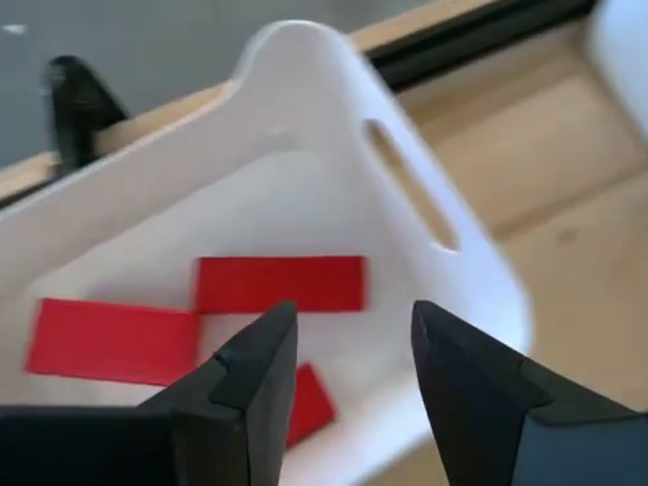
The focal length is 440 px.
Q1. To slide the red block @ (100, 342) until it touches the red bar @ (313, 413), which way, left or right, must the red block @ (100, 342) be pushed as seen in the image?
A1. right

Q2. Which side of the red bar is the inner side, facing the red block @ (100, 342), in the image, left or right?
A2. left

